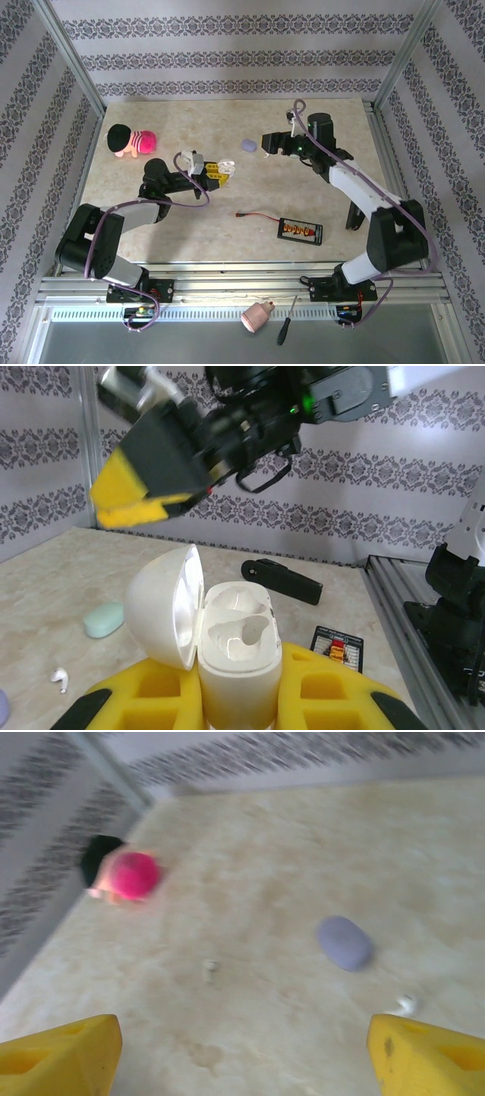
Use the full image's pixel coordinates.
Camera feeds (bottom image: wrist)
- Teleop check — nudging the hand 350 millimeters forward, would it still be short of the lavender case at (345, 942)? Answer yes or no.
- no
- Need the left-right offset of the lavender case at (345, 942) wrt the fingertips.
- right by 98 millimeters
